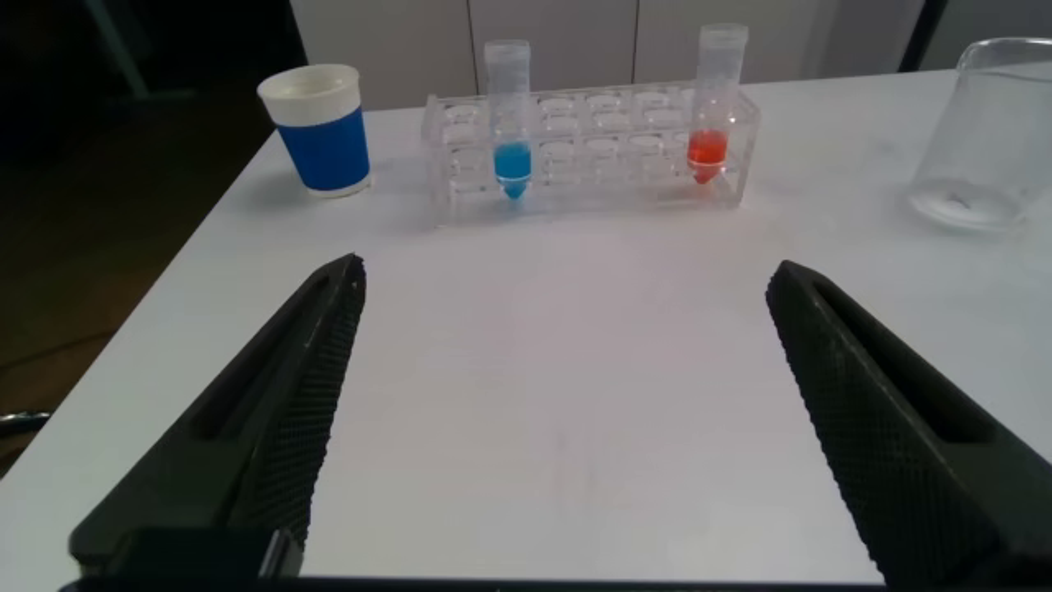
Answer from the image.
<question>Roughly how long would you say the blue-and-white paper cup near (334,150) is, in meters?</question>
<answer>about 0.108 m</answer>
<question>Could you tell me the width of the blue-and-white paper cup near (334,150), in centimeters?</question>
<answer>about 6.3 cm</answer>
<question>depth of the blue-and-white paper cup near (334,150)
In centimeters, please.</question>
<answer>about 43.0 cm</answer>
